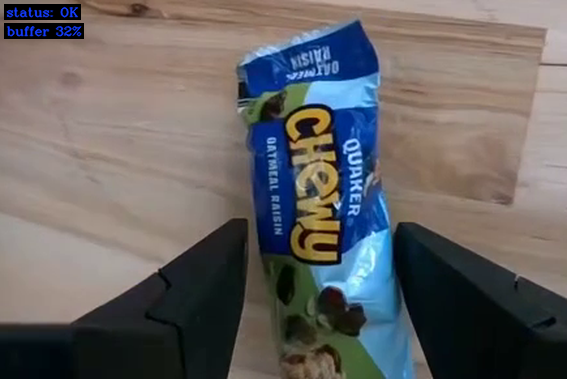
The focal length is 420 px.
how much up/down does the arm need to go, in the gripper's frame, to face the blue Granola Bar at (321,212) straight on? Up 1.4 cm
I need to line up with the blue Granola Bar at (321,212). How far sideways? Left 0.4 cm
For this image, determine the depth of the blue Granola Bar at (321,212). 9.4 cm
